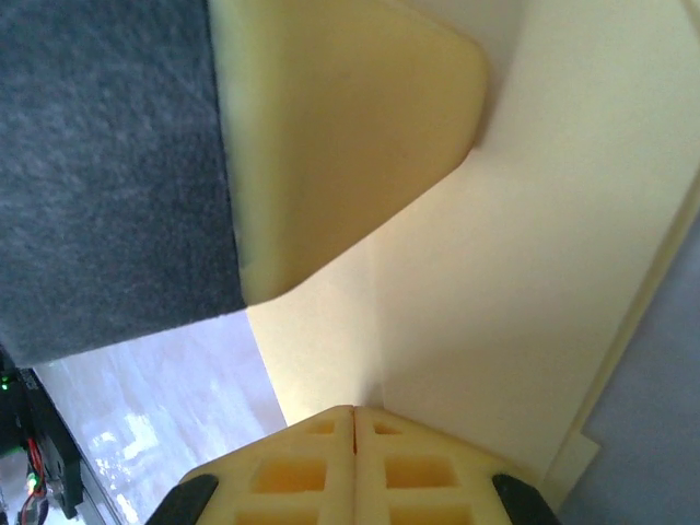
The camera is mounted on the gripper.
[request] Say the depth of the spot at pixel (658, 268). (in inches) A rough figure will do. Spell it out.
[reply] Two inches
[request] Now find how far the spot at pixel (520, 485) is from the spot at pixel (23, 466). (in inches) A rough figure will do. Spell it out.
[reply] Seventeen inches
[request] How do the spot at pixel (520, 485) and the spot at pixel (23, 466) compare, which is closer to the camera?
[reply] The spot at pixel (520, 485)
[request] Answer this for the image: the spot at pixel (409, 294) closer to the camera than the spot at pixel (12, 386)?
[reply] Yes
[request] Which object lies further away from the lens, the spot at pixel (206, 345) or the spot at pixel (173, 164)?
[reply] The spot at pixel (206, 345)
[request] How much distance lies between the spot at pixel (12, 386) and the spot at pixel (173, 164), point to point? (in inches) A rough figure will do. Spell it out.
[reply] Sixteen inches
